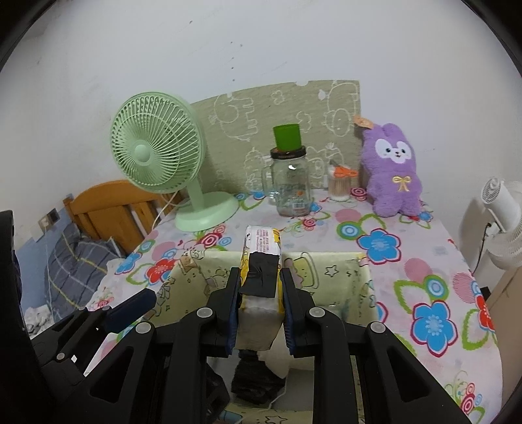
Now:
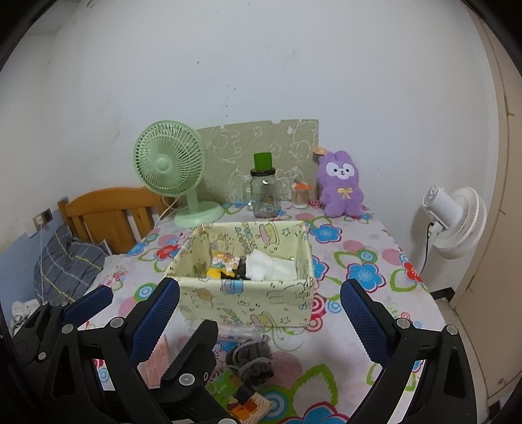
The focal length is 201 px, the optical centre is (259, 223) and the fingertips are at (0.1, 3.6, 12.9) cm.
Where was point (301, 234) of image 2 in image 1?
[358, 274]
